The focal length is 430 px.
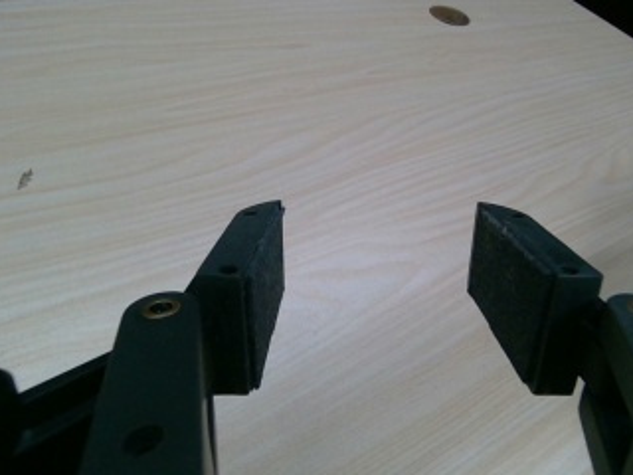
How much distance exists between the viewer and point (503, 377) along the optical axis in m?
0.219

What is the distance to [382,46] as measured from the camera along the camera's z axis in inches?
16.45

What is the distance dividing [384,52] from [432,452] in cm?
35.4

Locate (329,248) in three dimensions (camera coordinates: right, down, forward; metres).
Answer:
(0.008, 0.007, 0.257)

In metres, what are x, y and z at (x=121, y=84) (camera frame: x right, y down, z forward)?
(-0.142, -0.113, 0.326)

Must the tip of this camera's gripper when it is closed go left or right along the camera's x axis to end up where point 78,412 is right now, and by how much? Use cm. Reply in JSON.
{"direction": "left", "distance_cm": 5.6}

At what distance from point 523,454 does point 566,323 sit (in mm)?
156

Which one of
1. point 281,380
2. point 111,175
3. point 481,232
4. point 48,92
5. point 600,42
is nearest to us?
point 481,232

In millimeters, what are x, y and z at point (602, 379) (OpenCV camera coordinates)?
(49, 24, 70)

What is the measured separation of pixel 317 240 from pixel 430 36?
310mm

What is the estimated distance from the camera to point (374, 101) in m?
0.358

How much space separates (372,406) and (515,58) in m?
0.411

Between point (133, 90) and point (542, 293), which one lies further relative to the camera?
point (133, 90)

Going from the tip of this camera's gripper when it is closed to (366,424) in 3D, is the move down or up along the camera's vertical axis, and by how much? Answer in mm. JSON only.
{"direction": "down", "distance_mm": 79}

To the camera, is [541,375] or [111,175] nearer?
[541,375]

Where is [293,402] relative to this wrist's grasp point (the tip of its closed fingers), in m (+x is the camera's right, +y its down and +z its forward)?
(-0.029, 0.069, 0.087)

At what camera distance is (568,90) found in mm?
420

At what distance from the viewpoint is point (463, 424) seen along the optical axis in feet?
0.661

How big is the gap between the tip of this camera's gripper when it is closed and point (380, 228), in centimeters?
16.2

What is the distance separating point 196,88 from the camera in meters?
0.335

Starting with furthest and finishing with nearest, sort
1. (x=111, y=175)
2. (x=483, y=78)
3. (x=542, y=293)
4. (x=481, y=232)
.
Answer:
1. (x=483, y=78)
2. (x=111, y=175)
3. (x=481, y=232)
4. (x=542, y=293)

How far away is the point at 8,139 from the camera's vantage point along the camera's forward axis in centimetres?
27.8

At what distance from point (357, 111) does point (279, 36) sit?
122 millimetres

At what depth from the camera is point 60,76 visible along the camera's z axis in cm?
32.2

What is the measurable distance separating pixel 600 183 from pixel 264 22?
1.094ft

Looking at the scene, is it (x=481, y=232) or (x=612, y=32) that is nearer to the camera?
(x=481, y=232)

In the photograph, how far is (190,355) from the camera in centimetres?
6.4
